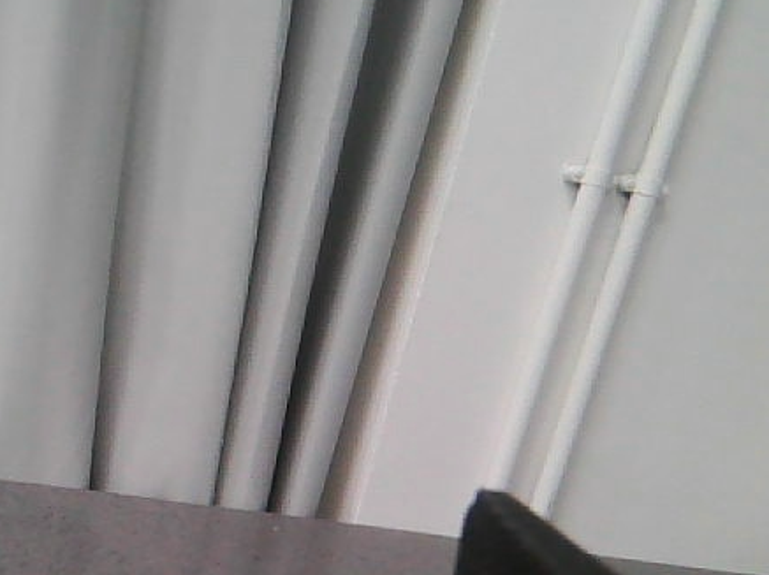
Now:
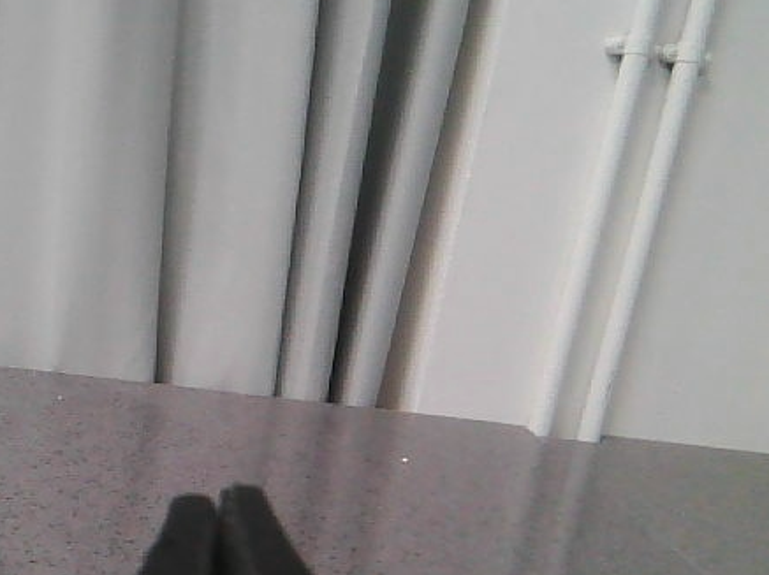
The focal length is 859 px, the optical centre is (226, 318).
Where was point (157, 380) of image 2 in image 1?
[92, 486]
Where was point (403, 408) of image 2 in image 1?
[344, 517]
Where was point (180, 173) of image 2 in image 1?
[124, 276]
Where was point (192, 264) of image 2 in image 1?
[133, 369]
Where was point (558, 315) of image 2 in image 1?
[503, 433]
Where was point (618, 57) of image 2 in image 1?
[576, 185]
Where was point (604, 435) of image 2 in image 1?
hidden
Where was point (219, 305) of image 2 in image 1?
[159, 411]
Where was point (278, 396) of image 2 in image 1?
[217, 504]
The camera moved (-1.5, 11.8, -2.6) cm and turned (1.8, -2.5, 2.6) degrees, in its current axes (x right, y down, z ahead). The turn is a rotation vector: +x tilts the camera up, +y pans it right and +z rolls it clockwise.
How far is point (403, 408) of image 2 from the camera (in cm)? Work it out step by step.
Same point in image 1: (344, 517)
Lens distortion: small
Corrected for the turn = (344, 517) rotated by (-1.8, 2.5, -2.6) degrees = (393, 541)
Disparity in y = 541 - 408 = 133 px
Pixels from centre = 541 - 318 = 223 px
Depth = (focal length × move down - pixels from centre × move ahead) / disparity = (859 × 11.8 - 223 × (-2.6)) / 133 = (10136.2 - (-579.8)) / 133 = 10716 / 133 = 80.6 cm
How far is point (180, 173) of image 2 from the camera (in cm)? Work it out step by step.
Same point in image 1: (124, 276)
Lens distortion: small
Corrected for the turn = (124, 276) rotated by (-1.8, 2.5, -2.6) degrees = (161, 307)
Disparity in y = 307 - 173 = 134 px
Pixels from centre = 307 - 318 = -11 px
Depth = (focal length × move down - pixels from centre × move ahead) / disparity = (859 × 11.8 - (-11) × (-2.6)) / 134 = (10136.2 - 28.6) / 134 = 10107.6 / 134 = 75.4 cm
